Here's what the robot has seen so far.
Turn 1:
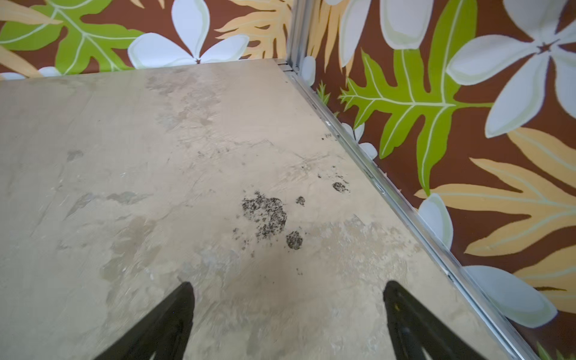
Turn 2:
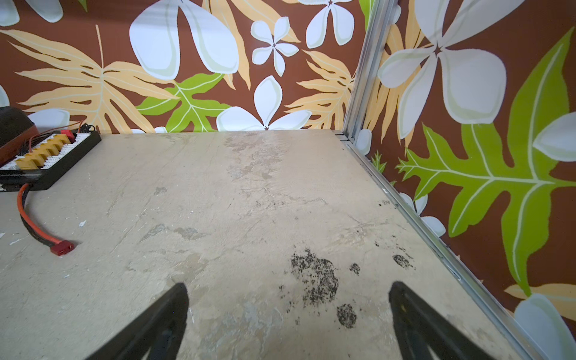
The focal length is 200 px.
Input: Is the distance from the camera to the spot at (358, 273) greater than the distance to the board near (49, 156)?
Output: No
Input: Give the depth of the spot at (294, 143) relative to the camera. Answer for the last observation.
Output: 43.1 cm from the camera.
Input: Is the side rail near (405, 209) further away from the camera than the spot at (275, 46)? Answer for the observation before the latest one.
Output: No
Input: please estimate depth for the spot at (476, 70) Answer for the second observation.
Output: 26.3 cm from the camera.
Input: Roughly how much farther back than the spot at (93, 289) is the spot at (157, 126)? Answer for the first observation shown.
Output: Roughly 11.5 cm.
